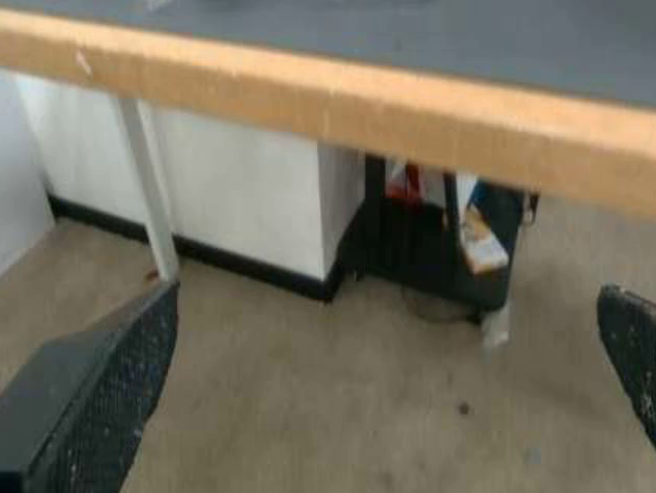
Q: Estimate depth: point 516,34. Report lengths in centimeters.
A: It's roughly 27.5 cm from the lens.
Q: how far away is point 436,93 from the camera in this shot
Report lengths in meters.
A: It's about 0.235 m away.
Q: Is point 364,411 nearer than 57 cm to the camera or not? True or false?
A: false
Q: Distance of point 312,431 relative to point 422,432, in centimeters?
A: ~22.9 cm
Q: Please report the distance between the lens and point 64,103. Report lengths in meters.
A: Roughly 1.429 m.
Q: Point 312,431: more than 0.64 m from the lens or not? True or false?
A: true
